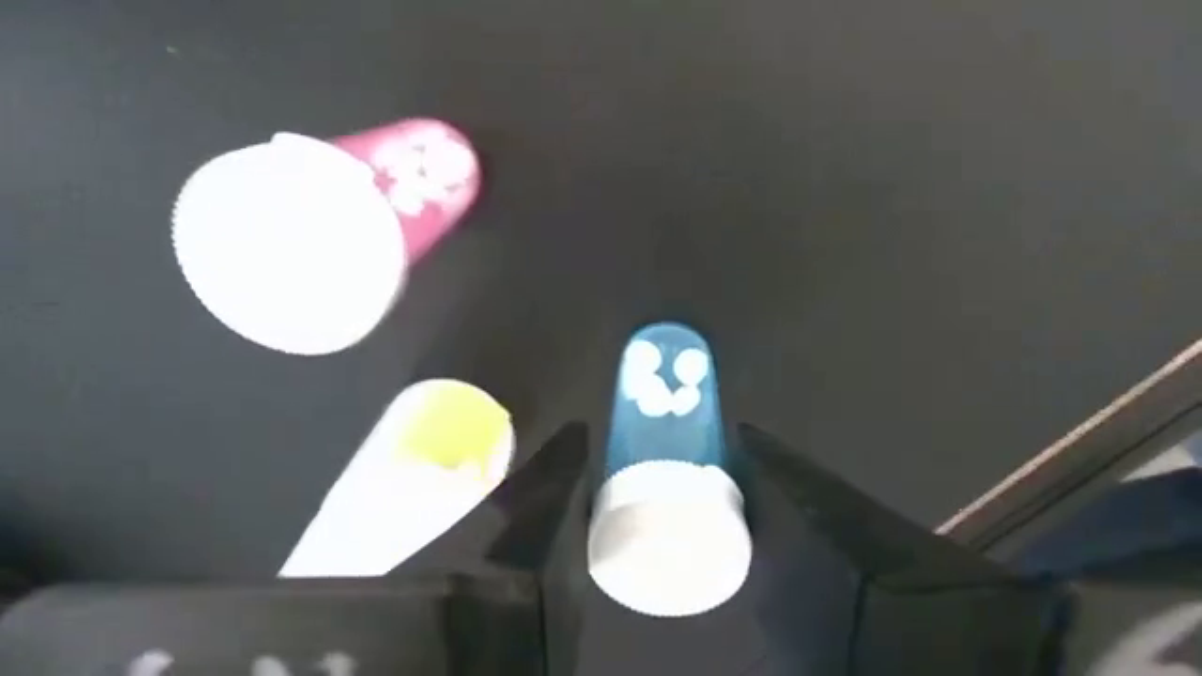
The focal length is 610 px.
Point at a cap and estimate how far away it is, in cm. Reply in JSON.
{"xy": [286, 228], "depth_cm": 7.3}
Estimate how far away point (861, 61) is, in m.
0.114
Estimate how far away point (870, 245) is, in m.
0.130
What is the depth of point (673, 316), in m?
0.138
